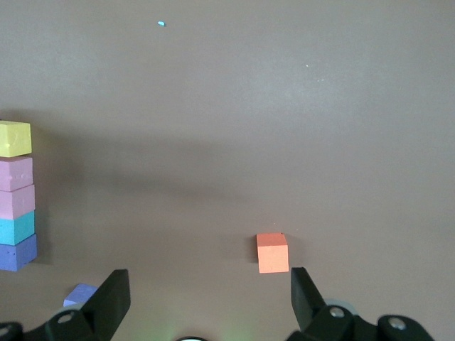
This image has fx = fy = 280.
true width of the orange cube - 5.8 centimetres
